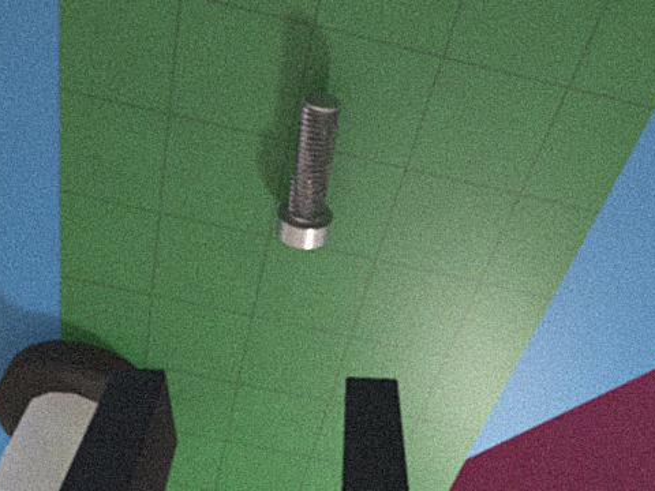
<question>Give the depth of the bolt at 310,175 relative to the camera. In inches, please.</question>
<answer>11.7</answer>
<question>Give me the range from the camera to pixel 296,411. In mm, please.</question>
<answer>415</answer>
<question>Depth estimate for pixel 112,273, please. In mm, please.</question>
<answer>362</answer>
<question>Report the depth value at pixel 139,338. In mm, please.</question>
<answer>388</answer>
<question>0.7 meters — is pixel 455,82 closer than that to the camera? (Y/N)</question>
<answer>Y</answer>
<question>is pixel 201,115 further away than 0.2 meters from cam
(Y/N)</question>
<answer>Y</answer>
